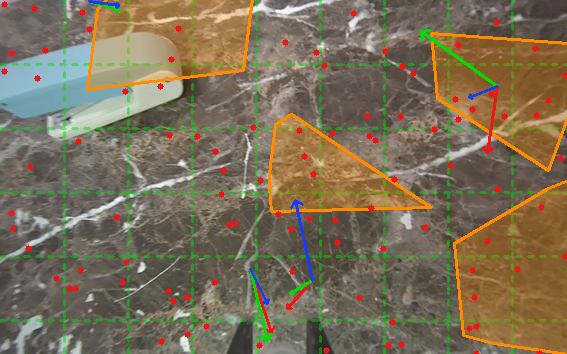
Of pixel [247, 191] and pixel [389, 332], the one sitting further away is pixel [247, 191].
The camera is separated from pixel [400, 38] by 22.1cm.
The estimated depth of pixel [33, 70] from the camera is 19.6cm.
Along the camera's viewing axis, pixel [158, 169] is 22.7cm out.
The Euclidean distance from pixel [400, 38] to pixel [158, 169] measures 24.5cm.
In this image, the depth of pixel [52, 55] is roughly 19.9cm.
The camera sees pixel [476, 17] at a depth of 21.4cm.
